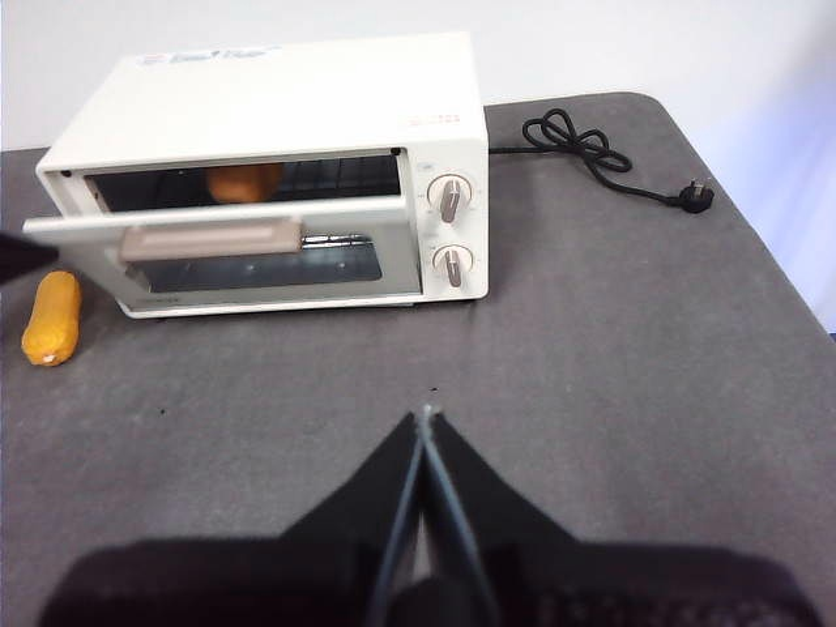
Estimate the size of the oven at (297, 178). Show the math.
Actual size ≈ 35.7 cm
Opposite edges: (49, 195), (489, 165)
Size in the image = √((489 - 49)² + (195 - 165)²) = 441 px
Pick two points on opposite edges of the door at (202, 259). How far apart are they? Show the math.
Actual size ≈ 30.3 cm
Opposite edges: (79, 268), (416, 245)
Size in the image = √((416 - 79)² + (268 - 245)²) = 338 px
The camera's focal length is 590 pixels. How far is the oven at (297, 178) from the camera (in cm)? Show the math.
Distance from the camera = focal length · actual size / size in the image = 590 · 35.7 / 441 = 47.8 cm
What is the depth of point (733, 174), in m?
1.038
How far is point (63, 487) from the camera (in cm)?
48.8
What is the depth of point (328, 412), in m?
0.526
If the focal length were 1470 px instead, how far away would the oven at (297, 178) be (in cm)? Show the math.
Distance from the camera = focal length · actual size / size in the image = 1470 · 35.7 / 441 = 119.0 cm
